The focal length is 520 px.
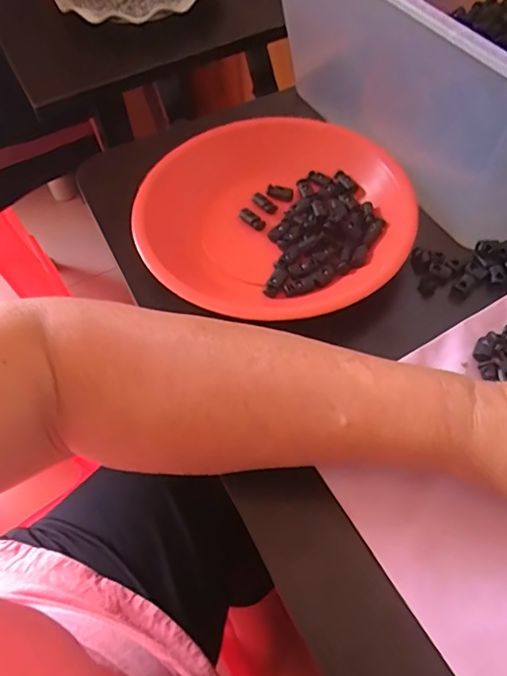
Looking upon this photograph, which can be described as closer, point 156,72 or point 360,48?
point 360,48

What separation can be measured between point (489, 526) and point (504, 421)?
0.07 meters

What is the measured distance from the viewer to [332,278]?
0.36m

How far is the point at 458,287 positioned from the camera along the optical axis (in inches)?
13.75

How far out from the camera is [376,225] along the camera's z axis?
371 millimetres

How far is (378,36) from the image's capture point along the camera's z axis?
408 millimetres

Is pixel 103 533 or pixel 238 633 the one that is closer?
pixel 103 533

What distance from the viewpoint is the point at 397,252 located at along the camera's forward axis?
1.129 ft

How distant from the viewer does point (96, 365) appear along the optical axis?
9.90 inches

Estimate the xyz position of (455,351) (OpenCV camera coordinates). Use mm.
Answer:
(123, 8, 320)

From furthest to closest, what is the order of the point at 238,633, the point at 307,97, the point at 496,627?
the point at 238,633
the point at 307,97
the point at 496,627

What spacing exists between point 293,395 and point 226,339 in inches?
1.70

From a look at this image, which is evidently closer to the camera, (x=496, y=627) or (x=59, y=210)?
(x=496, y=627)

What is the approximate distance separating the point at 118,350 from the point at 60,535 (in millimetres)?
271

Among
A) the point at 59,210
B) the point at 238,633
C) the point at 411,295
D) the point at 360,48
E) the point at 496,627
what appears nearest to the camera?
the point at 496,627

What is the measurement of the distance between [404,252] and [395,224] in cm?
3.3

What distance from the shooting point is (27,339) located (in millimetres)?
246

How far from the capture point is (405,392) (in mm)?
246

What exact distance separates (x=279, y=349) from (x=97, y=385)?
90 millimetres

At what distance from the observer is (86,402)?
25.0cm

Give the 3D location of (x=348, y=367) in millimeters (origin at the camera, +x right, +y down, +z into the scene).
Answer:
(46, 14, 253)

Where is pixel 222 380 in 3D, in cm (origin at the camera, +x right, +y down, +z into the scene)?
(-1.5, 2.1, 25.2)

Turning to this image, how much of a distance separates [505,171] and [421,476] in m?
0.18
